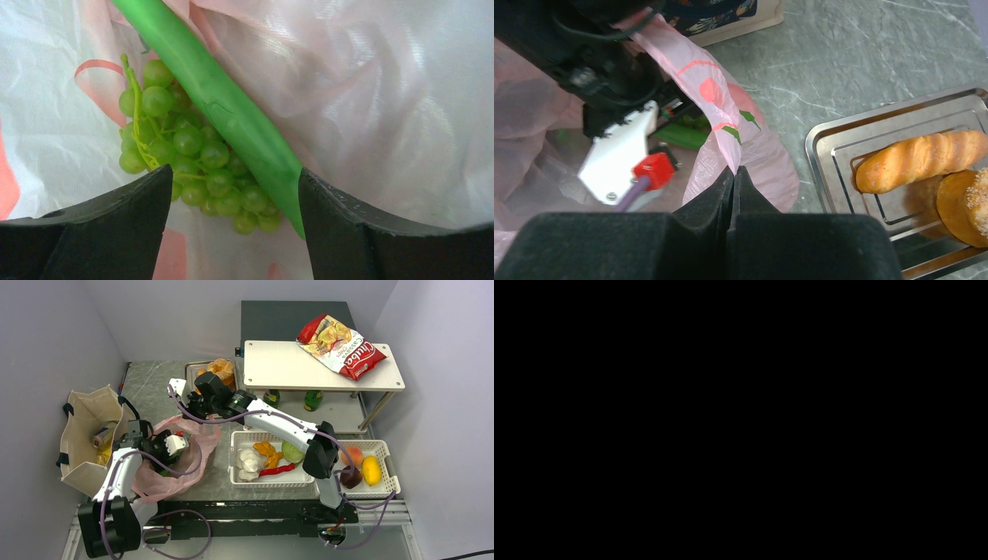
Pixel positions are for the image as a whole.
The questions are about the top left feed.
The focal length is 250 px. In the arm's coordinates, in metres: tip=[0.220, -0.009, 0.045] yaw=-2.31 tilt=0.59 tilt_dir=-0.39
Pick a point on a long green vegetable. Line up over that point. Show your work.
Long green vegetable: pixel (232, 116)
Going straight down, the gripper lands at: (241, 162)
Error right in the image ≈ -0.004 m
Error up in the image ≈ 0.031 m
Image right, in the arm's axes = (cos(yaw), sin(yaw)) = (cos(-2.31), sin(-2.31)) = (-0.674, -0.739)
Image up, in the arm's axes = (-sin(yaw), cos(yaw)) = (0.739, -0.674)
Move = error right * image right + error up * image up = -0.004 * (-0.674, -0.739) + 0.031 * (0.739, -0.674) = (0.026, -0.018) m
Goal = tip + move = (0.220, -0.009) + (0.026, -0.018) = (0.246, -0.027) m
Length of the move = sqrt(0.026^2 + (-0.018)^2) = 0.032 m
Lined up before the move (within 0.02 m)? 0.032 >= 0.02, so no
